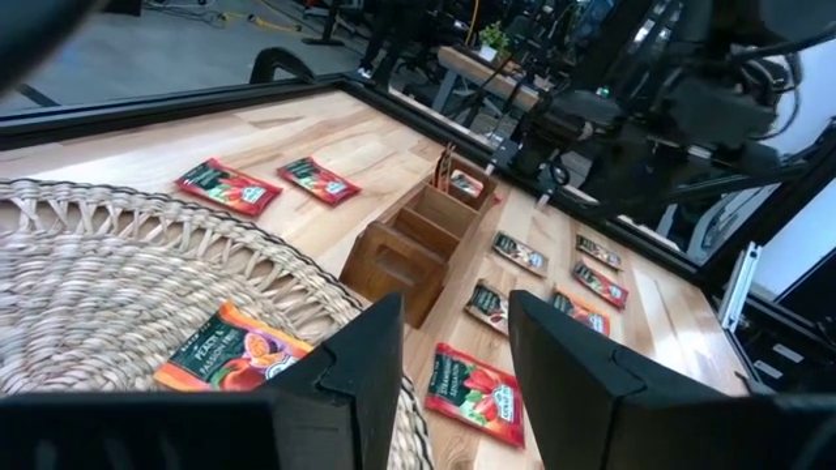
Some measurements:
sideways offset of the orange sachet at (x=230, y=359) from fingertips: 118 mm left
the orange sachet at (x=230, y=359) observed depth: 238 mm
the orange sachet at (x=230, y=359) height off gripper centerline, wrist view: 90 mm down
